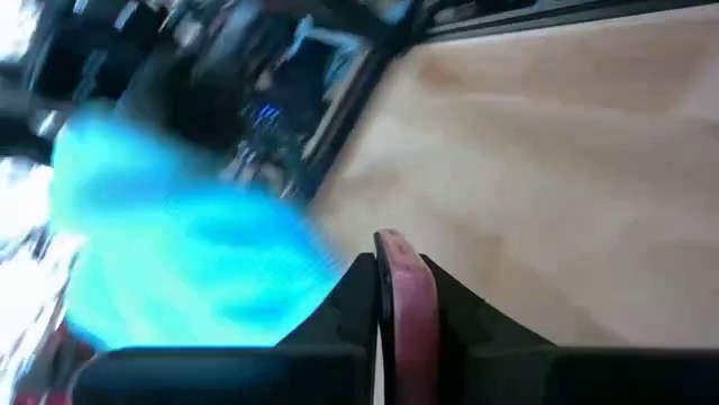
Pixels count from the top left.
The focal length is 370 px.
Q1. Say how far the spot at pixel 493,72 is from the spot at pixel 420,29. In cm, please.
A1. 23.0cm

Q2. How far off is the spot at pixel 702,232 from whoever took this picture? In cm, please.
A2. 13.3cm

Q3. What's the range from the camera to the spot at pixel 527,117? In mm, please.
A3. 241mm

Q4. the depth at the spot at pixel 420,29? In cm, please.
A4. 49.2cm

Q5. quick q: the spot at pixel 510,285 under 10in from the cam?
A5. yes

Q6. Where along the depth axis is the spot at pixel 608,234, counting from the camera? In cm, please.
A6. 16.1cm

